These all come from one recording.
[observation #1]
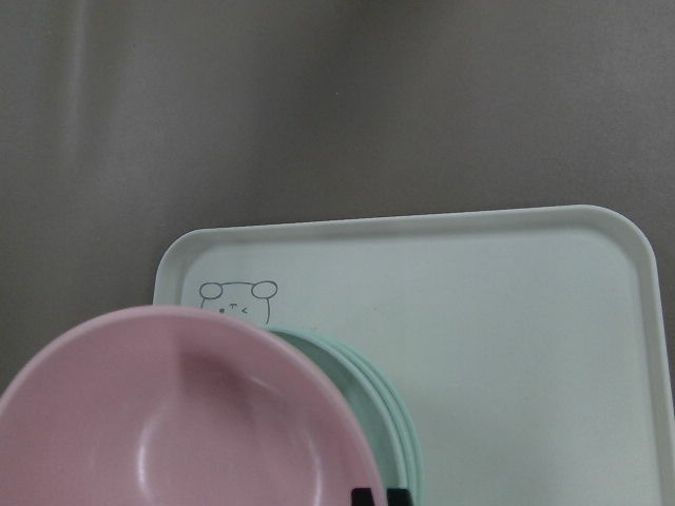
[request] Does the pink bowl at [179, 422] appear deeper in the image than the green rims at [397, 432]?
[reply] no
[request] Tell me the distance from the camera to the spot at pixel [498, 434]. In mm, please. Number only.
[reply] 263
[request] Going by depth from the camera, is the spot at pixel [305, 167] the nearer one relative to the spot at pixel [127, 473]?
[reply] no
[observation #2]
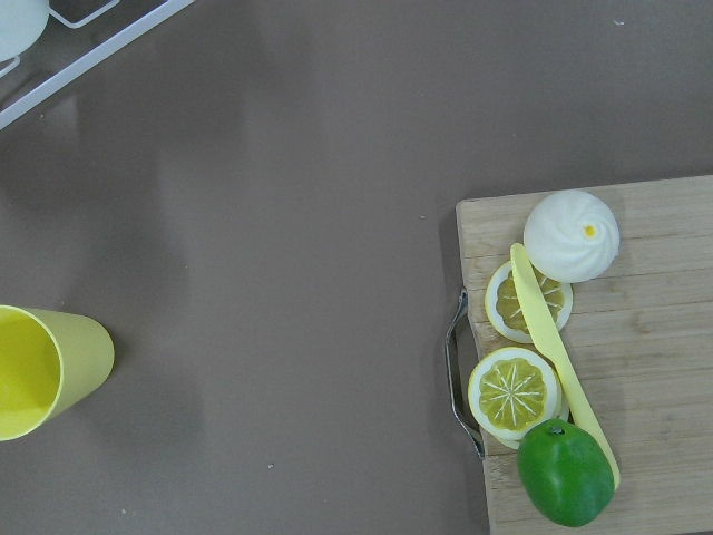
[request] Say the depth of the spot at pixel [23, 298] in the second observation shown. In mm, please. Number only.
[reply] 369
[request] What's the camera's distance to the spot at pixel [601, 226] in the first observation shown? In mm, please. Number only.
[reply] 267
